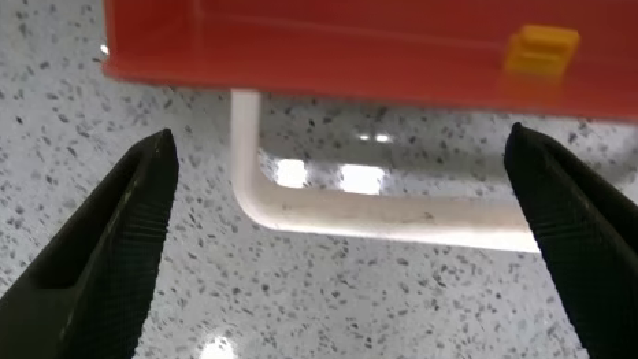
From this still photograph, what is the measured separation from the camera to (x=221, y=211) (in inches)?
6.60

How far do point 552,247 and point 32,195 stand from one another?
0.172 m

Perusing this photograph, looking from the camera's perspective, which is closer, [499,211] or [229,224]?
[499,211]

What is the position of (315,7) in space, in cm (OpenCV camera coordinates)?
(-0.1, -5.4, 13.6)

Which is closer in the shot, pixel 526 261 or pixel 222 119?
pixel 222 119

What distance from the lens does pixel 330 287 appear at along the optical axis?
7.28 inches

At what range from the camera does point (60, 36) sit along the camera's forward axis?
0.138m

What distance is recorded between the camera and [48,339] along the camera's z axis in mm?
63

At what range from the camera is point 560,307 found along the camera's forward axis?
193 mm

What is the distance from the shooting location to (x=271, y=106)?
151 millimetres

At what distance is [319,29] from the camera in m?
0.138

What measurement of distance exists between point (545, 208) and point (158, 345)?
0.168 m

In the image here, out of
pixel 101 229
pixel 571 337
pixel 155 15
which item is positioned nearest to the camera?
pixel 101 229

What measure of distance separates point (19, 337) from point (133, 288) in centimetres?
2.4

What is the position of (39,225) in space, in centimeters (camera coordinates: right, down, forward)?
(-10.8, 1.8, 16.8)

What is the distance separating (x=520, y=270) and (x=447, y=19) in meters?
0.107

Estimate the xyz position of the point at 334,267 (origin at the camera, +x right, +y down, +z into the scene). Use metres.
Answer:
(0.006, 0.035, 0.181)

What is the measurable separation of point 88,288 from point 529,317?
18.3 centimetres

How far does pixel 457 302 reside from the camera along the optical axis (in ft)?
0.623

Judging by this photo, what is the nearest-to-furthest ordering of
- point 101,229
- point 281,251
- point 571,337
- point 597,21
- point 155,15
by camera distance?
point 101,229
point 155,15
point 597,21
point 281,251
point 571,337

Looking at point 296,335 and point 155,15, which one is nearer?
point 155,15

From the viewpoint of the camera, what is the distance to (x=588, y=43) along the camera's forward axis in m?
0.144

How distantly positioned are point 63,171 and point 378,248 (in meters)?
0.122
